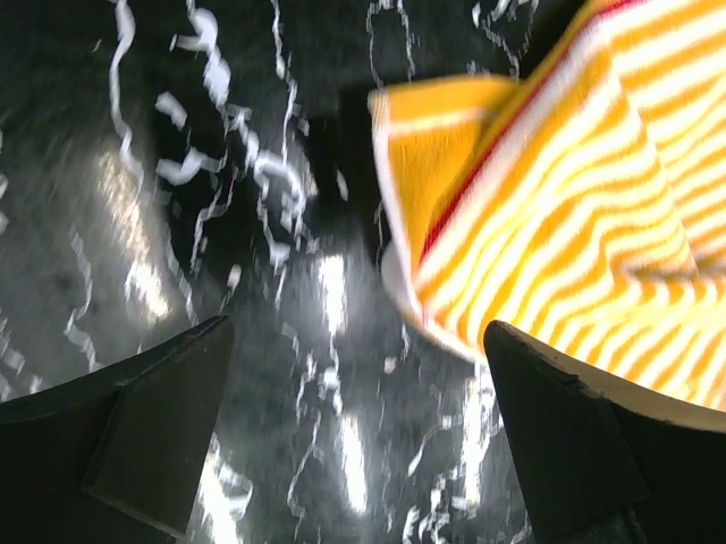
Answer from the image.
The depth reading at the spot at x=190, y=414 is 11.3 cm.
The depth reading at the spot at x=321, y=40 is 16.4 cm.
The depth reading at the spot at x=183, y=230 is 17.5 cm.
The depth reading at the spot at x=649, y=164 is 18.7 cm.
